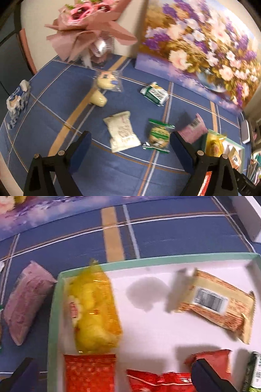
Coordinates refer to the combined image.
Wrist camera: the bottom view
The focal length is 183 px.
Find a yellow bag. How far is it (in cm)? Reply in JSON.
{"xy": [94, 309], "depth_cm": 18.5}
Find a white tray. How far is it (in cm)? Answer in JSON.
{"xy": [169, 260], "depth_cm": 22.3}
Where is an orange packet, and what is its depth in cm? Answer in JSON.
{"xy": [217, 303], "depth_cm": 17.4}
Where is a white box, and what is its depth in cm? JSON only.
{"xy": [252, 218], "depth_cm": 22.4}
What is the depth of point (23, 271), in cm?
23.0
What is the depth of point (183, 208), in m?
0.297
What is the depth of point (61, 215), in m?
0.334
